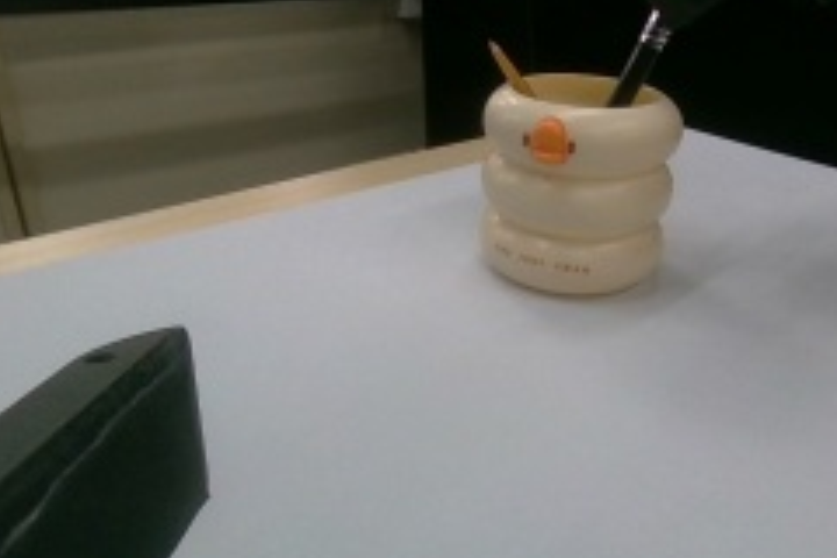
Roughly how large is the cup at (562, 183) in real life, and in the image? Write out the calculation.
Real size ≈ 9.6 cm
Opposite edges: (482, 179), (670, 190)
Apparent size = √((670 - 482)² + (190 - 179)²) = 188 px
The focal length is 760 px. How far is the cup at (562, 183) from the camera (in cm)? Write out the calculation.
Depth = focal length × real size / apparent size = 760 × 9.6 / 188 = 38.8 cm
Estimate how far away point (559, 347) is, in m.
0.355
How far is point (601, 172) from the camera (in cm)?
36.2
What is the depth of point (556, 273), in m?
0.387
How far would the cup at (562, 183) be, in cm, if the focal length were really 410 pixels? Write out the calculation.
Depth = focal length × real size / apparent size = 410 × 9.6 / 188 = 20.9 cm
